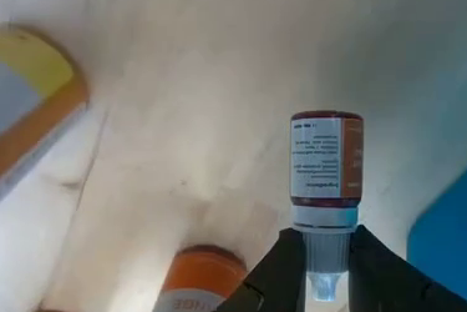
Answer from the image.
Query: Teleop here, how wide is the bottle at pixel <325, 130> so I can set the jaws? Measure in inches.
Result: 0.6 in
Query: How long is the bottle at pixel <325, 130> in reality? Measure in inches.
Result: 1.9 in
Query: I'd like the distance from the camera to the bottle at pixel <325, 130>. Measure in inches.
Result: 3.8 in
